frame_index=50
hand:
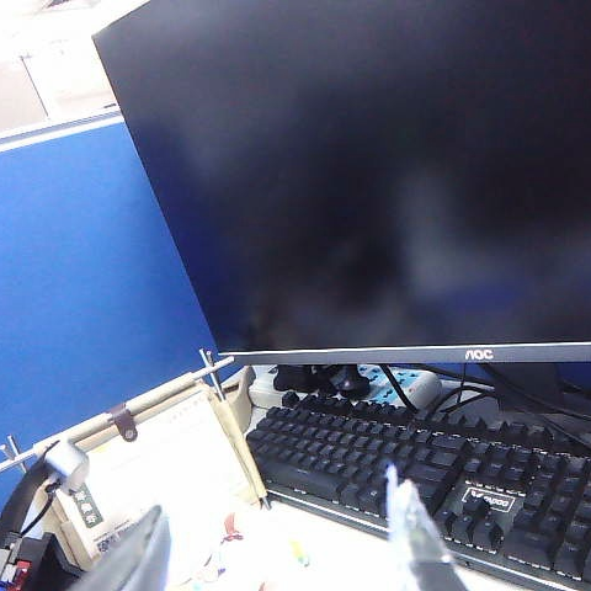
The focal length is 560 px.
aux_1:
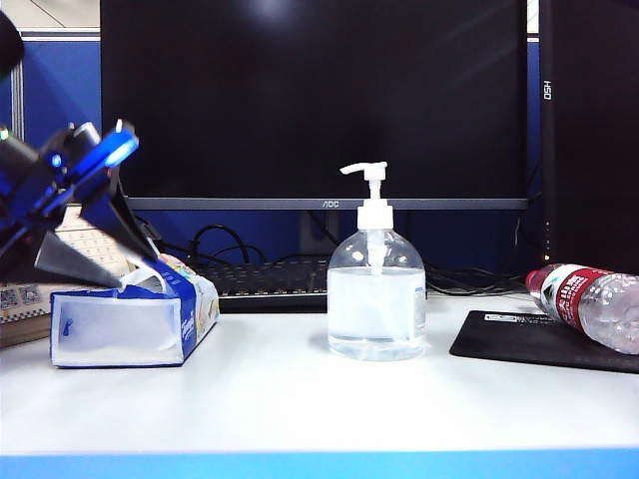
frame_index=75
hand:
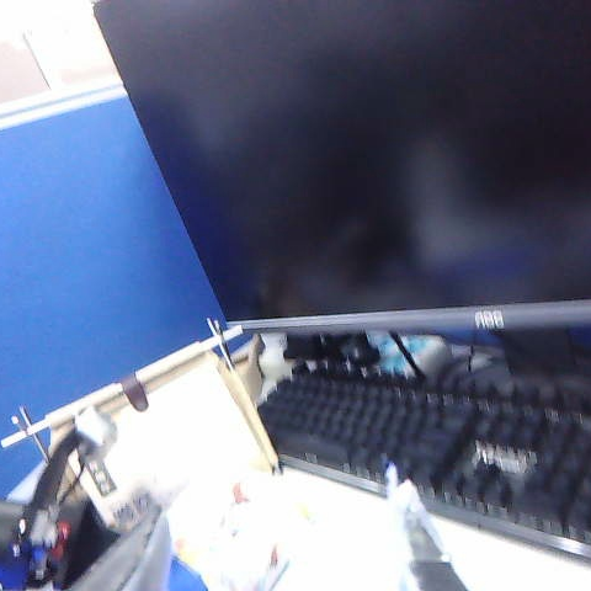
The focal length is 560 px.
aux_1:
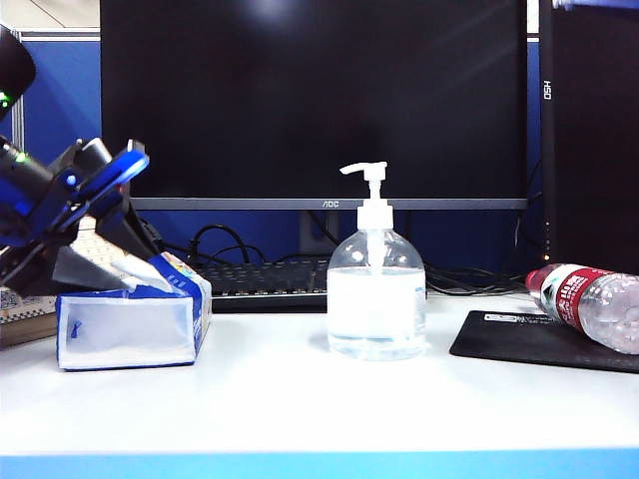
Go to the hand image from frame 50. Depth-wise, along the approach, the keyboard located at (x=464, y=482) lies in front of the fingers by 10.4 in.
